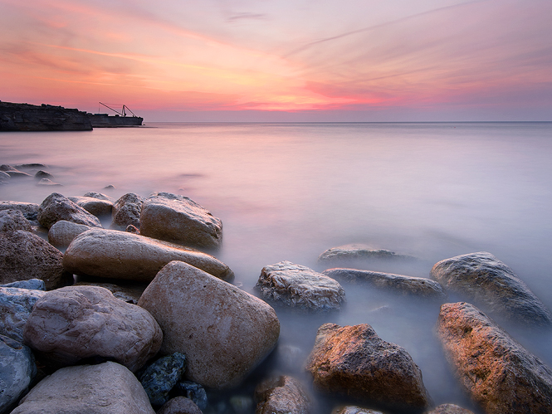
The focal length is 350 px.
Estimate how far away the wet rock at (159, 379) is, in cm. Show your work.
Opposite edges: (183, 353), (152, 404)
Physical span ≈ 34.2 cm
Span in pixels = √((183 − 152)² + (404 − 353)²) = 60 px
Depth = focal length × physical span ÷ span in pixels = 350 × 34.2 ÷ 60 = 199.5 cm
